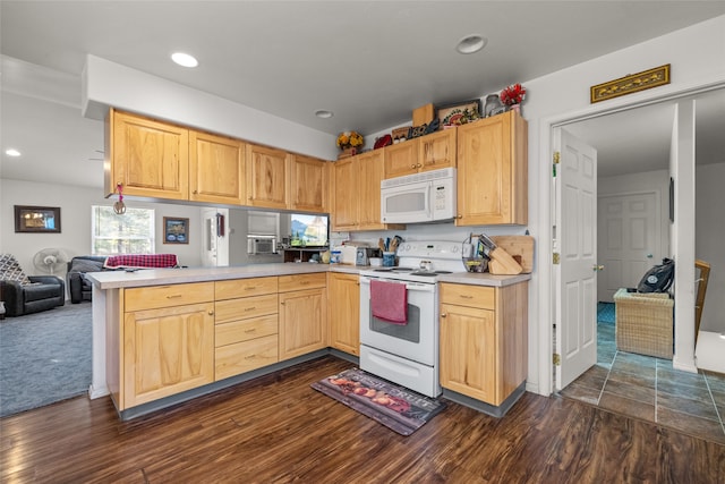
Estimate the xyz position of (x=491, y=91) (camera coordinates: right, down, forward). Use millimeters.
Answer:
(1067, -1250, 2699)

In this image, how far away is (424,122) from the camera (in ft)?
9.69

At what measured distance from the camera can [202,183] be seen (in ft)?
9.21

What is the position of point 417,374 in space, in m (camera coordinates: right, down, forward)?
(0.41, 0.98, 2.42)

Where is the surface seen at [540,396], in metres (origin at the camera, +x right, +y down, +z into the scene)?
(1.33, 1.15, 2.43)

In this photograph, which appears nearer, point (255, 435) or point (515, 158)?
point (255, 435)

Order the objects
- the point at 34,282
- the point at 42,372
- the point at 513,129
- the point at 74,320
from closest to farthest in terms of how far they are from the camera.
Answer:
the point at 513,129 → the point at 42,372 → the point at 74,320 → the point at 34,282

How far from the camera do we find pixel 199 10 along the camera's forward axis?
1.78 metres

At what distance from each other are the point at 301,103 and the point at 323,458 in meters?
2.75

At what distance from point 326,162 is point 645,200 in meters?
5.70

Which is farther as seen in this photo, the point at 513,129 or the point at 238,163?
the point at 238,163

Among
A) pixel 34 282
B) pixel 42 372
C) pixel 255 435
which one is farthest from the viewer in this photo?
pixel 34 282

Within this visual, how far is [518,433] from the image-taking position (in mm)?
1956

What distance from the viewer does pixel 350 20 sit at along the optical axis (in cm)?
186

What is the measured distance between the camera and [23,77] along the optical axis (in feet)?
8.74

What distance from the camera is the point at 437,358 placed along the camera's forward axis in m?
2.36

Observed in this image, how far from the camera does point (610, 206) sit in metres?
6.07

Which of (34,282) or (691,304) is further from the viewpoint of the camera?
(34,282)

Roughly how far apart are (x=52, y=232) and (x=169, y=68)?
257 inches

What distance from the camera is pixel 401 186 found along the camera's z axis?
2982 millimetres

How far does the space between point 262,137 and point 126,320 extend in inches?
76.8

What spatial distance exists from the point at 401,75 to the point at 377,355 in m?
2.23

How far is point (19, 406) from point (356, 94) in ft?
11.1
